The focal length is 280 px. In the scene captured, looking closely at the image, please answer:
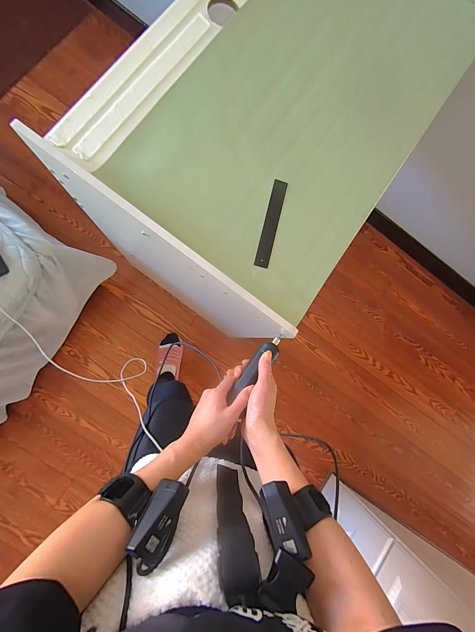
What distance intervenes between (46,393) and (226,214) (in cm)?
101.8

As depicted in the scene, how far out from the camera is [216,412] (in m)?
0.394

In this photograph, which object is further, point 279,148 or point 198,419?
point 279,148

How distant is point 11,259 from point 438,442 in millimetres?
1716

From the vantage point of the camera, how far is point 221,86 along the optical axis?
484mm

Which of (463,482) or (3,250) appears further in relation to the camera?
(463,482)

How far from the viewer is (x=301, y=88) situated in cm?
51.6

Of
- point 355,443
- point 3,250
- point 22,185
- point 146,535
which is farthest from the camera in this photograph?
point 355,443

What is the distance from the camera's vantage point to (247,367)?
44.8 cm

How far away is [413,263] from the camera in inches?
51.93

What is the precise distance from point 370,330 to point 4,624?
1331mm

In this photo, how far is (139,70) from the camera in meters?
0.475

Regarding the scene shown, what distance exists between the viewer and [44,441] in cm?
106.1

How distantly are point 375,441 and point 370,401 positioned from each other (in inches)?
6.82

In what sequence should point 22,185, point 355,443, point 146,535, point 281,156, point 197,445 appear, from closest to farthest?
point 146,535 → point 197,445 → point 281,156 → point 22,185 → point 355,443

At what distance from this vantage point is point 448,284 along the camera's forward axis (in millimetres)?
1332

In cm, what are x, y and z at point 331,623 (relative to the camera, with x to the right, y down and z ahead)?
(8.5, 27.8, 25.7)

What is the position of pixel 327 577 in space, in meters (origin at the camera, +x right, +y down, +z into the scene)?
(0.087, 0.253, 0.274)

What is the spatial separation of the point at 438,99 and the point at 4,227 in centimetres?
96.7

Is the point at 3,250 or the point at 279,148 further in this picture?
the point at 3,250

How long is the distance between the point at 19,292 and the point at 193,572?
2.287ft

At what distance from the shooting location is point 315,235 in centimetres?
48.9

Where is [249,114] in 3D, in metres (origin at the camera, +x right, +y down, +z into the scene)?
(0.022, -0.350, 0.493)
